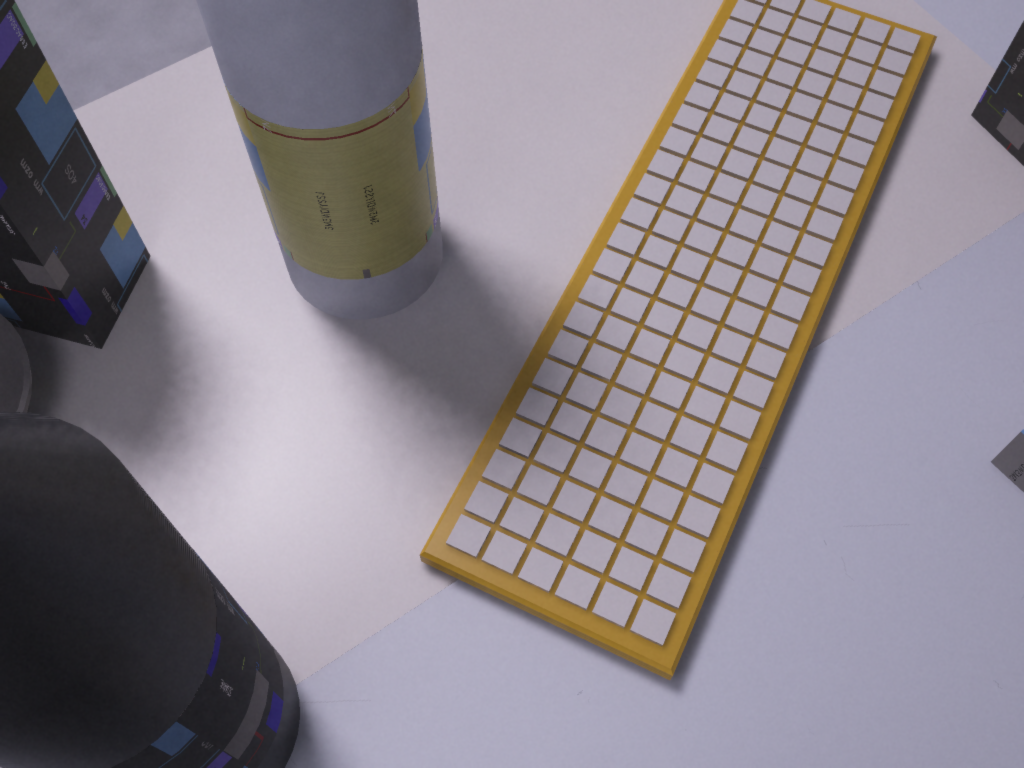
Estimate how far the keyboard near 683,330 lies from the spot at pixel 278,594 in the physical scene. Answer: approx. 24 centimeters
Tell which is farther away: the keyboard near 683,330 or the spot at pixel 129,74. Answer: the spot at pixel 129,74
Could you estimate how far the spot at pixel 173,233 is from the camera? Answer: approx. 61 centimeters
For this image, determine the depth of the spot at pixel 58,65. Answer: approx. 163 centimeters
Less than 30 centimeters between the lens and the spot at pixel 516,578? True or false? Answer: false
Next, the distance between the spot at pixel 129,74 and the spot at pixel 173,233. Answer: approx. 114 centimeters
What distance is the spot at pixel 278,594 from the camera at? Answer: approx. 52 centimeters
